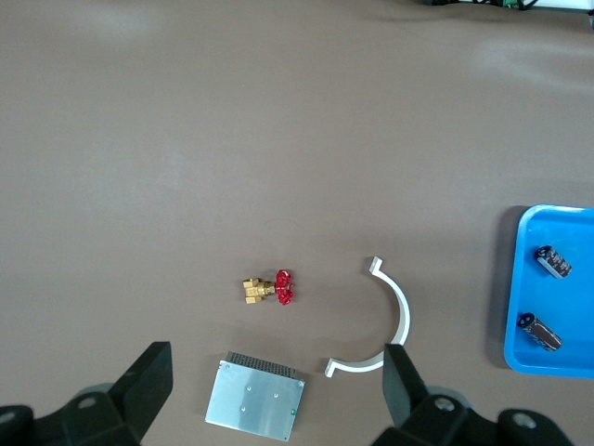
**Before grasping the grey metal box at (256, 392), should you move the gripper right?**
no

**Is the white curved clip right of the gripper or left of it?**
right

**Are the gripper fingertips closer than 70 centimetres to the red valve?**
yes

**What's the remaining forward stroke to the white curved clip (centimeters)?**
37.5

**Is the grey metal box still farther away than 10 centimetres along the line the tool tip is pointing?**
yes

